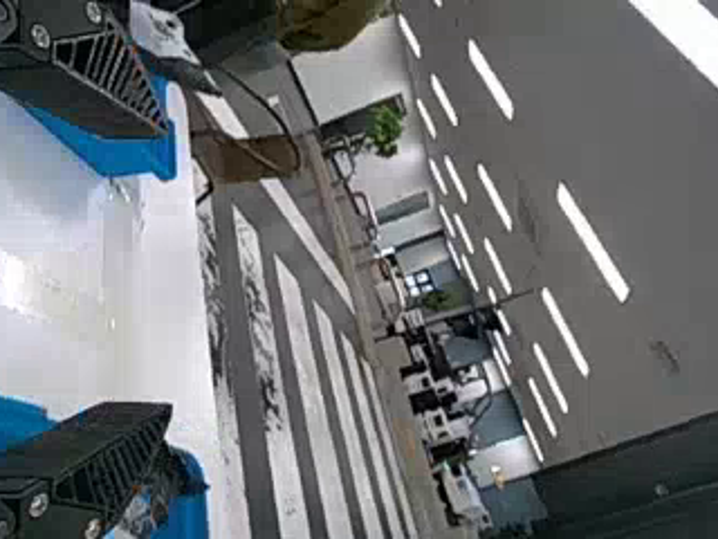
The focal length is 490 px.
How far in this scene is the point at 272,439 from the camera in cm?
268.1

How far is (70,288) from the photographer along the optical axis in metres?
0.433

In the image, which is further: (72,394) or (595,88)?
(595,88)

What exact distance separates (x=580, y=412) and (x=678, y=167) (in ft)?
17.052

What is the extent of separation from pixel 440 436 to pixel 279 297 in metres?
6.659

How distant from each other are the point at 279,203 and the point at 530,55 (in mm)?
2738

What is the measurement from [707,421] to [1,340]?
1749mm

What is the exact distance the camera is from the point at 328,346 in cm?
468.5

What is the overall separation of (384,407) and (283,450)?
4.216m

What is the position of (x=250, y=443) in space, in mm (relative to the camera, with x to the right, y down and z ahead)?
(-541, 863, 2401)

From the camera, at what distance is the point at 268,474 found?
2.463 meters

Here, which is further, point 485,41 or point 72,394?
point 485,41

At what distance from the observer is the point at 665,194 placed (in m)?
3.188

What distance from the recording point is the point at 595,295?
5.045 meters

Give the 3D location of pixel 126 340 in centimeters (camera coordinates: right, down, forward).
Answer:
(-23.6, 7.2, 48.6)

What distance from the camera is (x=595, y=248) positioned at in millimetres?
4497

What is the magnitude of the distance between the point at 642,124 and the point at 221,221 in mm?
2786

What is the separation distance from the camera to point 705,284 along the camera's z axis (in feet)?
10.153

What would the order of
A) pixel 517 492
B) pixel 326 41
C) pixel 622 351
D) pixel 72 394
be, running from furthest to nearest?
pixel 517 492 → pixel 622 351 → pixel 326 41 → pixel 72 394

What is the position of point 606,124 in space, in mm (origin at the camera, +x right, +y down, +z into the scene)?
(1816, -1065, 3600)

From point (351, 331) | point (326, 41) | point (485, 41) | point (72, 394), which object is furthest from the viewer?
point (351, 331)

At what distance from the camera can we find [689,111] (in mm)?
2670

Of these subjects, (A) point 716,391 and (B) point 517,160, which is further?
(B) point 517,160
